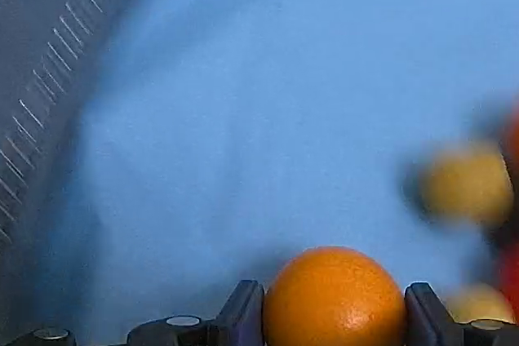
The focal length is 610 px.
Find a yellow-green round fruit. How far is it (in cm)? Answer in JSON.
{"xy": [466, 184], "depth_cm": 19.6}
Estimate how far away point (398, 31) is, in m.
0.26
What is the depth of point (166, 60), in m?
0.24
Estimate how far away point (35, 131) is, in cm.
16.4
